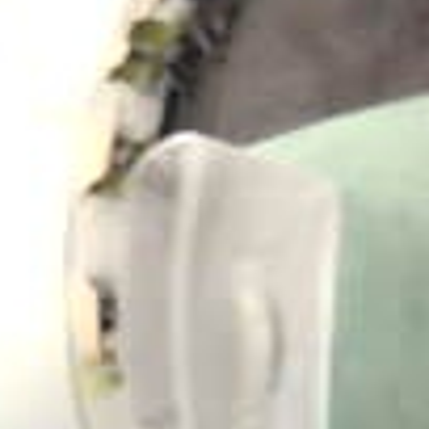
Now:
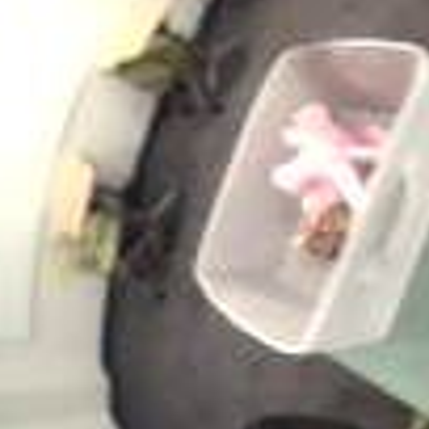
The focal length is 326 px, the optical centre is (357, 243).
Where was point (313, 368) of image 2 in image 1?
hidden
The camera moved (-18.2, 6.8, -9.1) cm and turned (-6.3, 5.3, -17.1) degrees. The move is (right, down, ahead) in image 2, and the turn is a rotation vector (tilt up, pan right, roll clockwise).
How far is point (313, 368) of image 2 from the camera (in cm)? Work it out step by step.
In image 1: hidden, so can't triangulate
Depth by eye ≈ 143.1 cm
